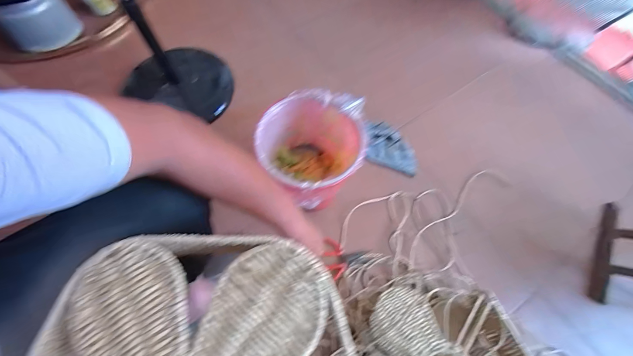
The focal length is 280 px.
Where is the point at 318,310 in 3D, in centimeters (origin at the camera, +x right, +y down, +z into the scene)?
(0.1, 12.9, 26.9)

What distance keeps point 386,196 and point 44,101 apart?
757 mm

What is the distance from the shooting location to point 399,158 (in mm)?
899

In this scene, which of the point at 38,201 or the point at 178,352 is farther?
the point at 178,352

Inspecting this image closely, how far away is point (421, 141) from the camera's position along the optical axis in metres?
0.928

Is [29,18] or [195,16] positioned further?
[195,16]

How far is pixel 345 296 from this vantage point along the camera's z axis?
28.13 inches

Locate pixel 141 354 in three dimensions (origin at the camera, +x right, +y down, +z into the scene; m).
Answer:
(-0.165, 0.167, 0.262)

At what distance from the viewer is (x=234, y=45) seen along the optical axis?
1210 mm

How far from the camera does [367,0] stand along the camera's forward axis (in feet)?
3.930

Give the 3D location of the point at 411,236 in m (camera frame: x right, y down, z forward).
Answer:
(0.265, 0.164, 0.778)

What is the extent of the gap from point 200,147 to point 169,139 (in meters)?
0.032

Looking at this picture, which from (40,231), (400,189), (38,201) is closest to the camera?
(38,201)

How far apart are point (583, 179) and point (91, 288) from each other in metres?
1.180

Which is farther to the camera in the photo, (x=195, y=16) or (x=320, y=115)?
(x=195, y=16)

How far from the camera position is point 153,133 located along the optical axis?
0.285 metres

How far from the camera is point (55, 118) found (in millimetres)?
200

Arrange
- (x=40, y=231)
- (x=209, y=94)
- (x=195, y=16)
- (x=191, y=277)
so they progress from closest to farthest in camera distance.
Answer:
1. (x=40, y=231)
2. (x=191, y=277)
3. (x=209, y=94)
4. (x=195, y=16)

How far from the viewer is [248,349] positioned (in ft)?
0.856

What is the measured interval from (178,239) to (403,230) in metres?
0.630

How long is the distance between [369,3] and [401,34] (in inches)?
7.96

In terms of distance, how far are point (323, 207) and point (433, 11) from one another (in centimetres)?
99.1

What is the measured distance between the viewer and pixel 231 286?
0.286 meters
